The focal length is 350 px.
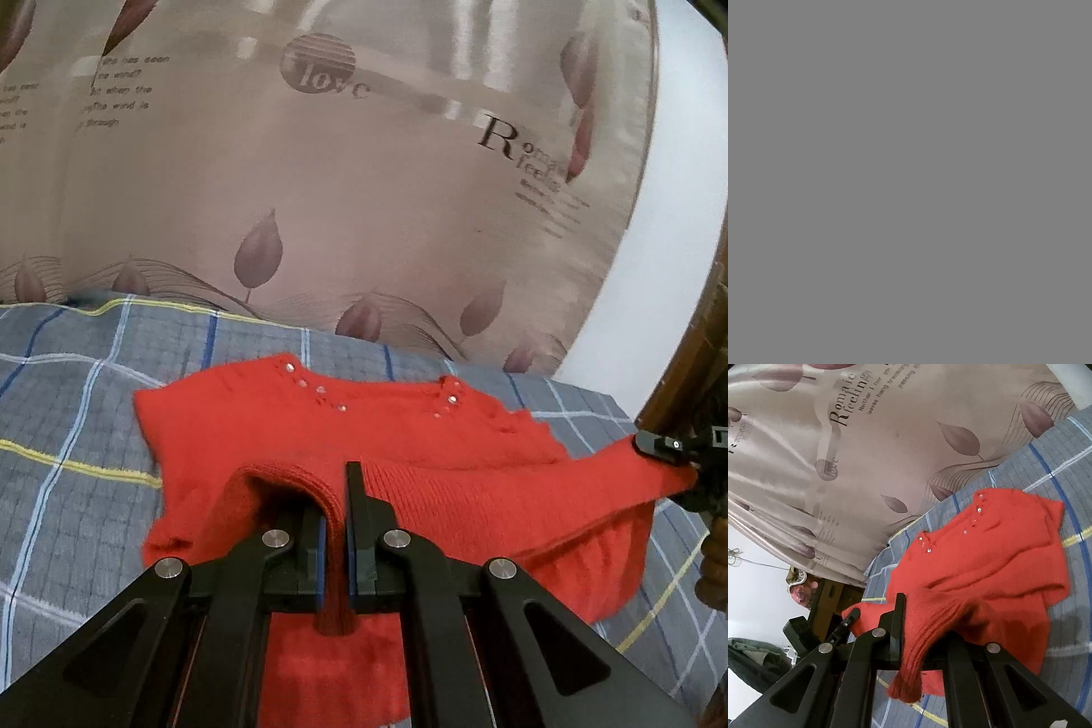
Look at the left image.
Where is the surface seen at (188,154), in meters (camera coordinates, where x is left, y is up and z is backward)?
(0.168, 0.211, -0.264)

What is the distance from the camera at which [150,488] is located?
0.612ft

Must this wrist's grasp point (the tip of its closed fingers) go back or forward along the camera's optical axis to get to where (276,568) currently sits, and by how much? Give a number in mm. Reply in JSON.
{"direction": "back", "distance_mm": 56}

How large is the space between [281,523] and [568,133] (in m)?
0.465

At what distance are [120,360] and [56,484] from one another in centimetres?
14.7

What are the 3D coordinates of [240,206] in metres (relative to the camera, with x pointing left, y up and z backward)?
(0.126, 0.167, -0.321)

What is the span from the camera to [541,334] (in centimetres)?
50.3

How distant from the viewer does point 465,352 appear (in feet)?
1.588

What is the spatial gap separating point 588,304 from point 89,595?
2.250 ft

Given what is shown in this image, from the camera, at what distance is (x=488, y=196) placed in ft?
1.113

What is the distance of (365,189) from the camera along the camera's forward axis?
336 mm

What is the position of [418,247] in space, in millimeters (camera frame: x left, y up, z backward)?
(-64, 133, -380)

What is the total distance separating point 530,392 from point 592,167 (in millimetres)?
359

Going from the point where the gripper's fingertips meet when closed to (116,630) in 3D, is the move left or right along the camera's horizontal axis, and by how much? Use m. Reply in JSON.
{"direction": "left", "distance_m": 0.036}

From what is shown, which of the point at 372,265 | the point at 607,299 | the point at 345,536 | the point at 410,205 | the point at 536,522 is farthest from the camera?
the point at 607,299

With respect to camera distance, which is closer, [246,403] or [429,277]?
[246,403]

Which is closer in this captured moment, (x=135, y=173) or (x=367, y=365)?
(x=135, y=173)

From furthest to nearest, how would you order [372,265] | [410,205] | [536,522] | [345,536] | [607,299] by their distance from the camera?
1. [607,299]
2. [372,265]
3. [410,205]
4. [536,522]
5. [345,536]

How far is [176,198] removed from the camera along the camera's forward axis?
0.290 metres

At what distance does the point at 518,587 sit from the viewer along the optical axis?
0.063 metres

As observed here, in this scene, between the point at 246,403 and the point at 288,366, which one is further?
the point at 288,366

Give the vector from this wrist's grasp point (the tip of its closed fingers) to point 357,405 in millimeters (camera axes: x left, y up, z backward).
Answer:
(-5, 0, -201)

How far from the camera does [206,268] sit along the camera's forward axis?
35.0 centimetres

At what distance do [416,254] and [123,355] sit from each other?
33.4 cm

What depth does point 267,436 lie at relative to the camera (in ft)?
0.828

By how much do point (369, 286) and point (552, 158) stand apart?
283mm

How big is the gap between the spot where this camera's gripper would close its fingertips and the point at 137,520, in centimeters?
14.4
